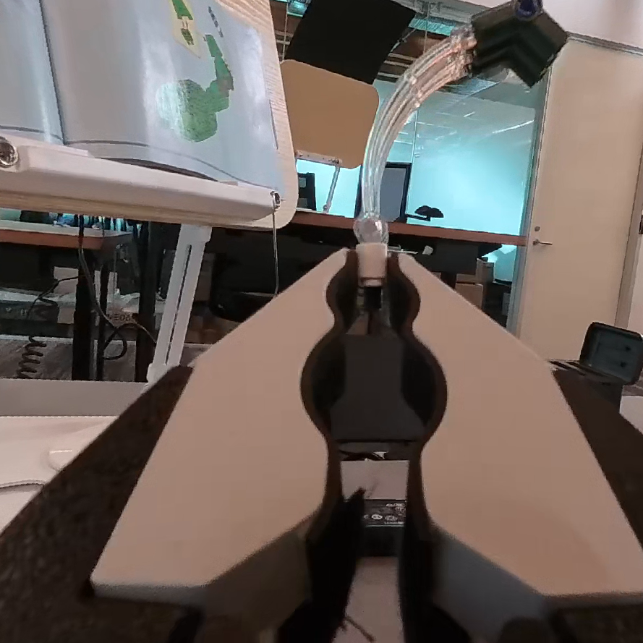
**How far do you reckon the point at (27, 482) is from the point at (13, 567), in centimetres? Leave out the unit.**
27.3

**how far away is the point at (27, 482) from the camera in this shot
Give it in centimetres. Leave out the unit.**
31.2

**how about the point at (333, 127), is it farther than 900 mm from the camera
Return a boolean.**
True

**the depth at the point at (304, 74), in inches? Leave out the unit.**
58.7

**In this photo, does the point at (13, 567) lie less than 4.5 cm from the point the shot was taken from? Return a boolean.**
False

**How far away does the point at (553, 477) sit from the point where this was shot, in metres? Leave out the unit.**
0.075

